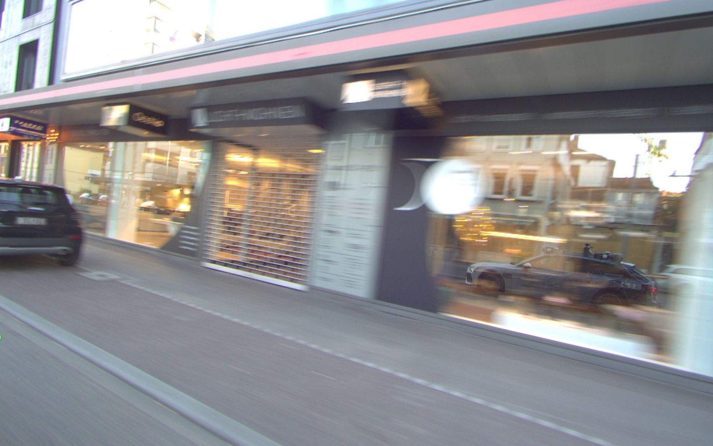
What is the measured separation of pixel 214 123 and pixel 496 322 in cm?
676

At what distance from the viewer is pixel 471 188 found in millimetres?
5999

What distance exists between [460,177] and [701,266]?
3.17m

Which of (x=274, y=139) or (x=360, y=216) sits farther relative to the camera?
(x=274, y=139)

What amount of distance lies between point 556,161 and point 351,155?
12.7 ft

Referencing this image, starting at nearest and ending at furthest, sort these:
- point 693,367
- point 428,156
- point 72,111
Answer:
point 693,367, point 428,156, point 72,111

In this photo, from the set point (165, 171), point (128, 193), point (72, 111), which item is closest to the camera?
point (72, 111)

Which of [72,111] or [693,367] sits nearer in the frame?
[693,367]

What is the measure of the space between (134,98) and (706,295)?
33.7ft

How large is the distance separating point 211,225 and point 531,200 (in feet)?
34.7

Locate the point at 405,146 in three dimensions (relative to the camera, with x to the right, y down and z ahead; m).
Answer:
(0.84, -1.24, 6.64)

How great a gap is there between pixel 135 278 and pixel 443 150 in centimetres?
618

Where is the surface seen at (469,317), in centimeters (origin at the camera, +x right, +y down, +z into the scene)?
(203, 162, 688)

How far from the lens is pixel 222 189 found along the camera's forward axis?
1016 cm

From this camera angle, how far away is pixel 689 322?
4589 mm

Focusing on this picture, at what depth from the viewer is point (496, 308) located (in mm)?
8077

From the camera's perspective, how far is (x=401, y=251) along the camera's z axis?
653 cm

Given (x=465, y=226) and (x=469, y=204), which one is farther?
(x=465, y=226)

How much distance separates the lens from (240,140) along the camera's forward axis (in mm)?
8970

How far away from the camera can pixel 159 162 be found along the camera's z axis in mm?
16938

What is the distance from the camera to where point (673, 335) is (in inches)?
221

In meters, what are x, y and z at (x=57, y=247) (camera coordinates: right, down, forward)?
(-5.32, 0.43, 7.09)

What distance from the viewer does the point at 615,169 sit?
7387 mm
